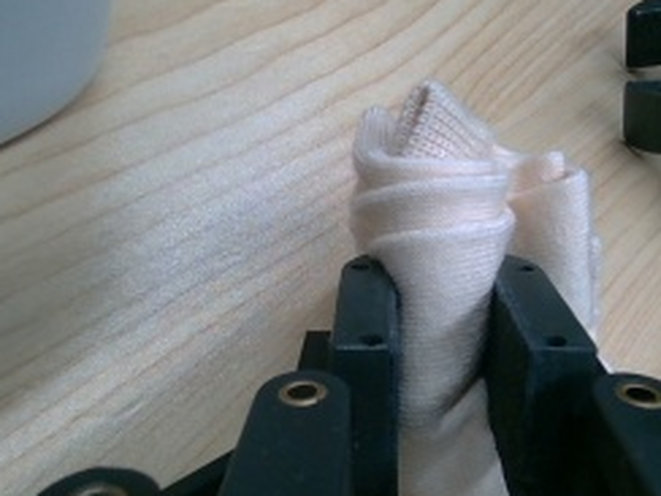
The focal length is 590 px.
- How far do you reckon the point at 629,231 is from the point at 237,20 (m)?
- Approx. 0.13 metres.
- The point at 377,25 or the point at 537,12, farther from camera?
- The point at 537,12.
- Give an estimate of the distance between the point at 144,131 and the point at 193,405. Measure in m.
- Approx. 0.06 metres.
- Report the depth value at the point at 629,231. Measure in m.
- Approx. 0.17 metres.
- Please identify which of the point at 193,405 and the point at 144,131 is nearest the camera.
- The point at 193,405.
